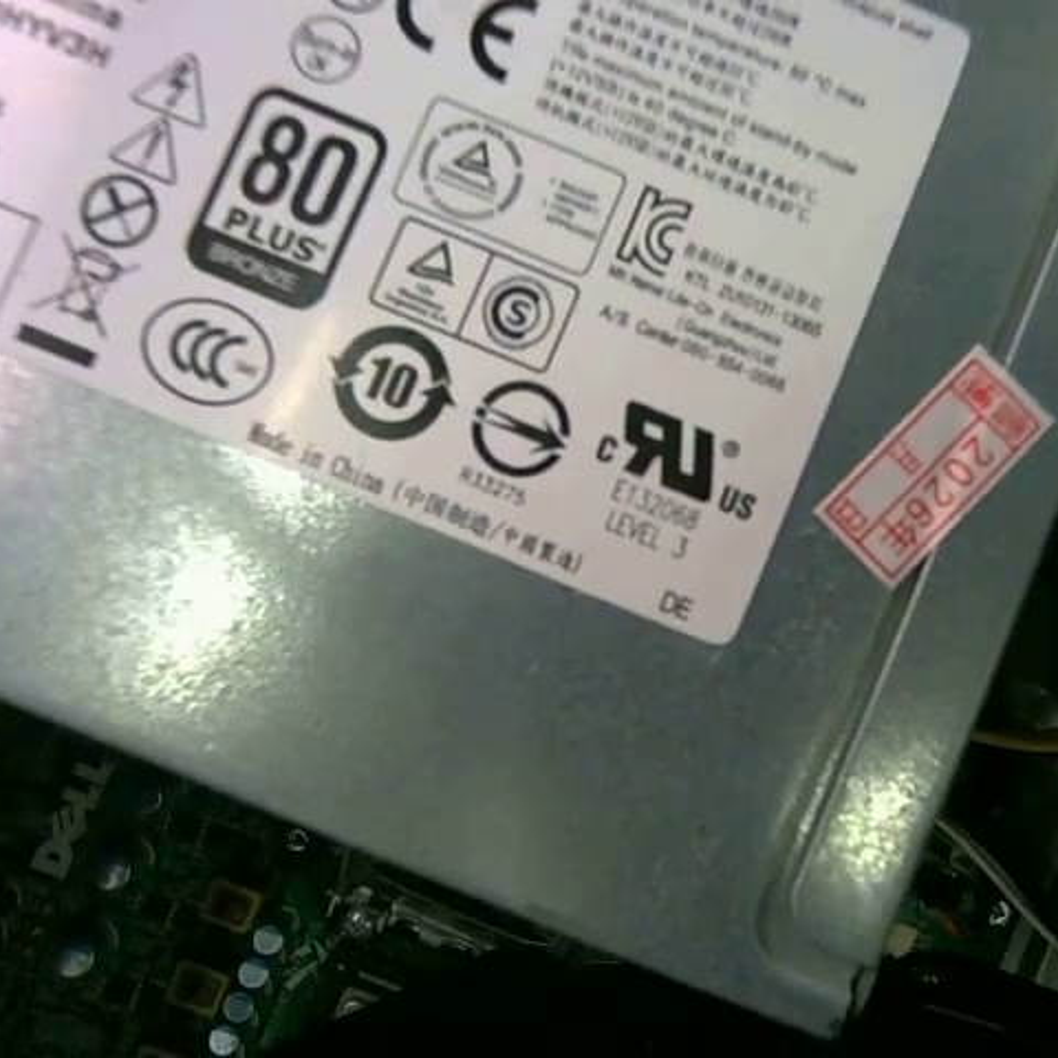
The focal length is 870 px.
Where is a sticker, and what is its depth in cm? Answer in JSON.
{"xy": [931, 468], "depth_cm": 5.4}
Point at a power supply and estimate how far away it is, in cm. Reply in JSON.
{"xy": [389, 706], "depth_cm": 5.2}
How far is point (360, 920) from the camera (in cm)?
18.6
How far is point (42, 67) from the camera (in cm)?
5.2
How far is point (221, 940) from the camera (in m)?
0.183
